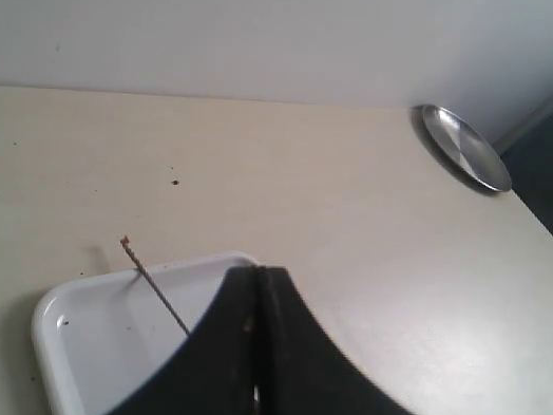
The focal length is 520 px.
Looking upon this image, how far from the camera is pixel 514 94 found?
3.931ft

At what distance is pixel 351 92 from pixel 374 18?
0.481 ft

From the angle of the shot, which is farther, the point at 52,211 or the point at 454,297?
the point at 454,297

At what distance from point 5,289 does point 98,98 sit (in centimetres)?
21.2

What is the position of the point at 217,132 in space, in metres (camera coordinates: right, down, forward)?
(-0.062, -0.079, 0.544)

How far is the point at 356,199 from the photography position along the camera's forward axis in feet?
2.047

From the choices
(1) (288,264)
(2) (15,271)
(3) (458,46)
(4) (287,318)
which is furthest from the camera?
(3) (458,46)

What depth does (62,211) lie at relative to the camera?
1.221 feet

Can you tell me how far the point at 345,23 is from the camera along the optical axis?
23.48 inches

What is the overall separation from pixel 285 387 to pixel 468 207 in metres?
0.778

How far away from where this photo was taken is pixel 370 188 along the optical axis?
66.1 centimetres

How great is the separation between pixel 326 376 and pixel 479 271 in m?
0.666

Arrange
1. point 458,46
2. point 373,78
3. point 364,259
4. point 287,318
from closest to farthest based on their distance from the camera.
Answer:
point 287,318
point 364,259
point 373,78
point 458,46

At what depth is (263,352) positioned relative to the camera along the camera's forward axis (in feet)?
0.315

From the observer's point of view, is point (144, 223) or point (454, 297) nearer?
point (144, 223)

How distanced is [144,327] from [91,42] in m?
0.237

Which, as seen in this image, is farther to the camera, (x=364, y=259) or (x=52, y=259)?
(x=364, y=259)

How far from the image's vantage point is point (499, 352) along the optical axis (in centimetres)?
59.8

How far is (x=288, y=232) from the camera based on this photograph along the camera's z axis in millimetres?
510

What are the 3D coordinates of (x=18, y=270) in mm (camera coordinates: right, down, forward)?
(-162, 40, 328)

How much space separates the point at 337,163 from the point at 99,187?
0.330 meters

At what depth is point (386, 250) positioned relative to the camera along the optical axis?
1.941 feet

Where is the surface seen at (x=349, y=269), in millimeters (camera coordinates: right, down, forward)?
(73, 62, 531)
